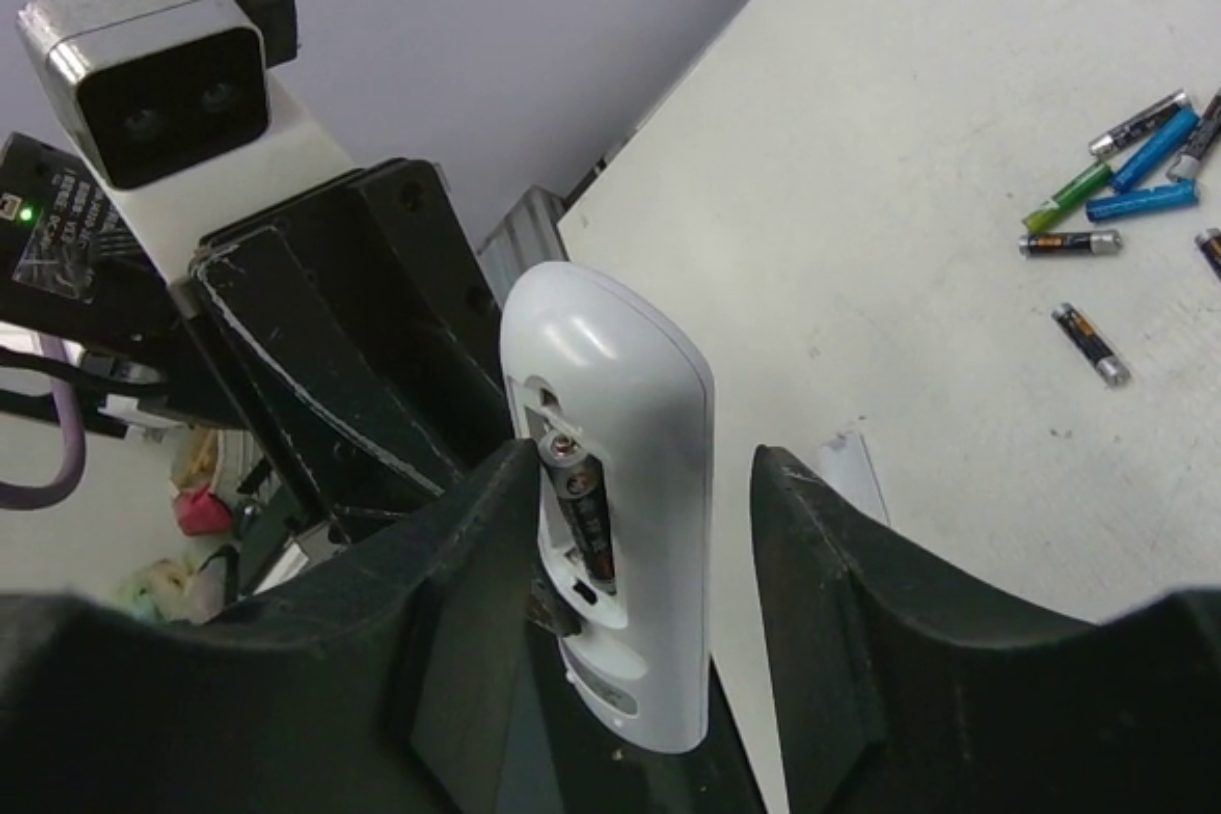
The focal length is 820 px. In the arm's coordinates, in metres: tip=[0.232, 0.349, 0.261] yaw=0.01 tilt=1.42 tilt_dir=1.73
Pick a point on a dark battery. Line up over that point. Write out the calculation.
Dark battery: pixel (574, 470)
Spot straight below the gripper: (644, 461)
Offset right in the image ~ -0.007 m
Offset up in the image ~ -0.003 m
Image right, in the arm's axes = (cos(yaw), sin(yaw)) = (cos(0.01), sin(0.01)) = (1.000, 0.010)
Image up, in the arm's axes = (-sin(yaw), cos(yaw)) = (-0.010, 1.000)
Move = offset right * image right + offset up * image up = -0.007 * (1.000, 0.010) + (-0.003) * (-0.010, 1.000) = (-0.007, -0.003) m
Goal = tip + move = (0.232, 0.349) + (-0.007, -0.003) = (0.225, 0.346) m
Length of the move = sqrt((-0.007)**2 + (-0.003)**2) = 0.008 m
Lined up before the move (within 0.02 m)? 0.008 < 0.02, so yes
